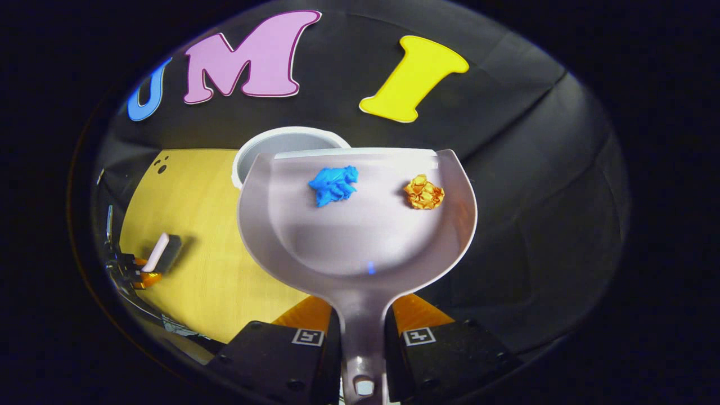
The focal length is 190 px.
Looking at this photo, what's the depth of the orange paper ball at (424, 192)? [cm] ~17.2 cm
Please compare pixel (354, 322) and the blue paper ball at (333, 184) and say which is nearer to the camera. Pixel (354, 322)
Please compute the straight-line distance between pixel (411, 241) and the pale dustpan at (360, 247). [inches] ~2.0 in
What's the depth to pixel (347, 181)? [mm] ~182 mm
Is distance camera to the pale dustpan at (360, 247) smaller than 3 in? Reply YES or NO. NO
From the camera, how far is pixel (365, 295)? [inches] ~4.6 in
